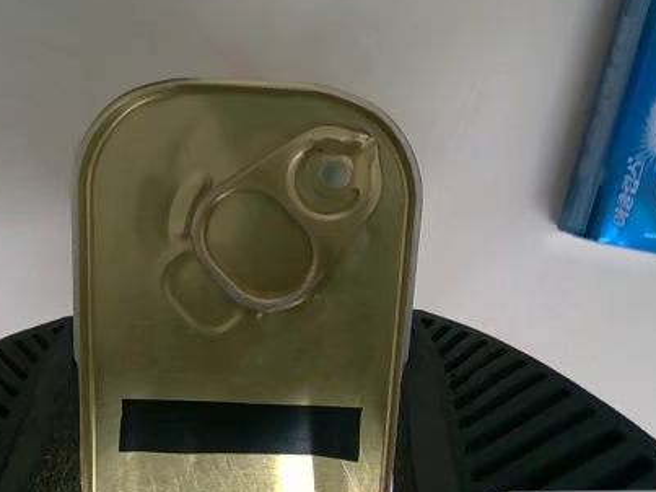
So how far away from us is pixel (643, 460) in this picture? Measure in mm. about 78 millimeters
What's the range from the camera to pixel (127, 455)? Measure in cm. about 10.2 centimeters
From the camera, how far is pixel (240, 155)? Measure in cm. about 9.9 centimeters
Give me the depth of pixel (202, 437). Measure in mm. about 102 millimeters
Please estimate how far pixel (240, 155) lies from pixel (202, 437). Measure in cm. about 4.6 centimeters
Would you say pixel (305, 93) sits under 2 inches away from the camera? no
